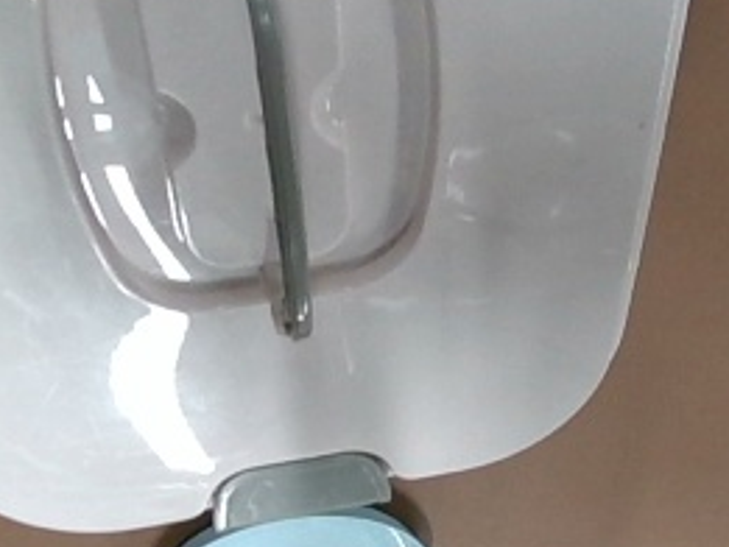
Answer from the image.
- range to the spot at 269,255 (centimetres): 31
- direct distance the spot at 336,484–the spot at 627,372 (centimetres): 28
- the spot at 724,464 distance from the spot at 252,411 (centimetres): 44
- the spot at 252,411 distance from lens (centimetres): 35
